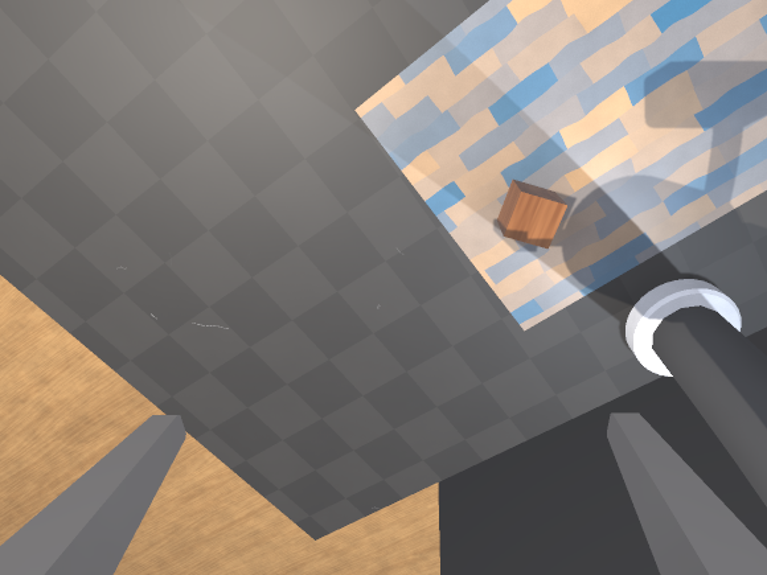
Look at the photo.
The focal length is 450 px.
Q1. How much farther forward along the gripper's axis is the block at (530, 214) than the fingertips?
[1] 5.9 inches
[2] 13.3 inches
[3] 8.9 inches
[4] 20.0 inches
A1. [3]

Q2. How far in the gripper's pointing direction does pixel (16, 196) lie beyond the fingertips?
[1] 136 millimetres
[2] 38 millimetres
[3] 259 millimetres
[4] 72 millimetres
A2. [3]

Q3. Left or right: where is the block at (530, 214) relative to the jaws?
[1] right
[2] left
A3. [1]

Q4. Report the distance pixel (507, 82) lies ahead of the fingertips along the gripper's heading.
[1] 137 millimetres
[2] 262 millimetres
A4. [2]

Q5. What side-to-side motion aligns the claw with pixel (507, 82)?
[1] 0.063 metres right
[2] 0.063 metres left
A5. [1]

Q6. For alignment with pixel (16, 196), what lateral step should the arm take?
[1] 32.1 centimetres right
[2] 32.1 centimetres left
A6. [2]

